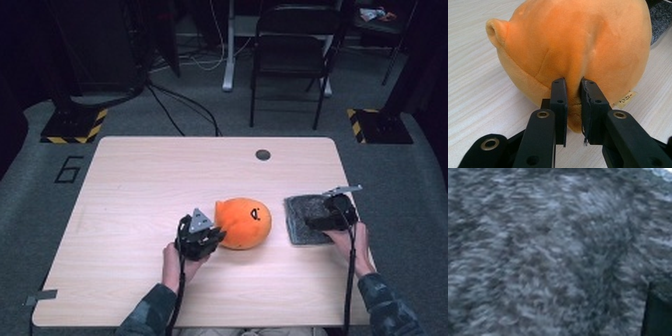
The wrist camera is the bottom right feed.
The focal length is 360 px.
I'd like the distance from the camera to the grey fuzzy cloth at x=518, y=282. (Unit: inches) 4.8 in
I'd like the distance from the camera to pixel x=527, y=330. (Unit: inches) 4.3 in
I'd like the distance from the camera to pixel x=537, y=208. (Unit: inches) 5.1 in
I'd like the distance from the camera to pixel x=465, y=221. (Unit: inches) 5.0 in
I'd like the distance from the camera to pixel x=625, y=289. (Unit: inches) 5.2 in
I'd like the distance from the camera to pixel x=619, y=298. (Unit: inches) 5.1 in
